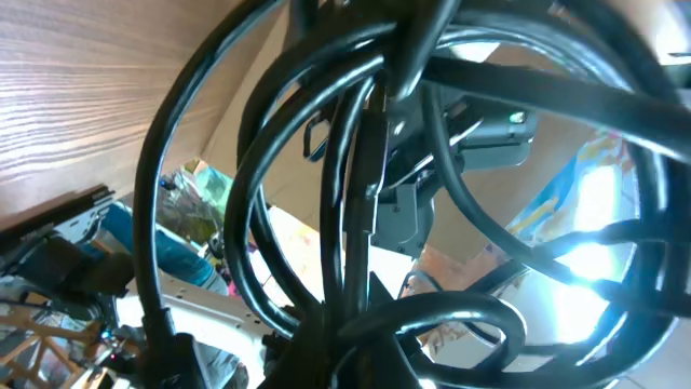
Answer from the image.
Depth to the point at (485, 161), please. Report lengths in millimeters. Roughly is fine. Leave out the unit.
Answer:
268
Which is closer to the camera if you compare the point at (352, 236) and the point at (225, 89)?
Answer:
point at (352, 236)
Find which of the point at (367, 229) and the point at (90, 34) lies farther from the camera.
Answer:
point at (90, 34)
Please compute the straight-line distance between the point at (367, 55) and the point at (485, 161). Report lengths in millimeters. Roughly is fine. Leave out the unit.
Answer:
202
Which one is more in the foreground, the point at (55, 187) or the point at (367, 55)?
Answer:
point at (367, 55)
